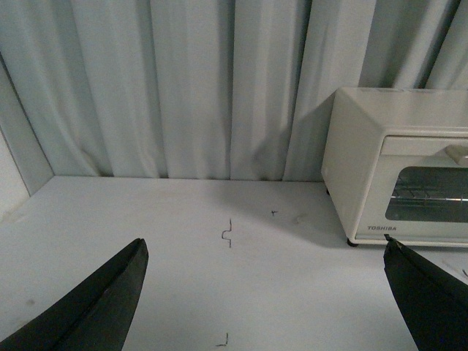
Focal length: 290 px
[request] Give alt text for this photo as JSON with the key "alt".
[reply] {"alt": "A white boxy appliance on a pale surface in front of a light curtain, with two dark gripper fingers at the bottom"}
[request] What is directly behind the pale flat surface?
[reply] A light grey curtain
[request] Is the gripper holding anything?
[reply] No, nothing is between its fingers.
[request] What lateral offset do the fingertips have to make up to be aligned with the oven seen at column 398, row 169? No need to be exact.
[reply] right: 8 inches
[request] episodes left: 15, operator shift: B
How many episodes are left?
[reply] 15 episodes
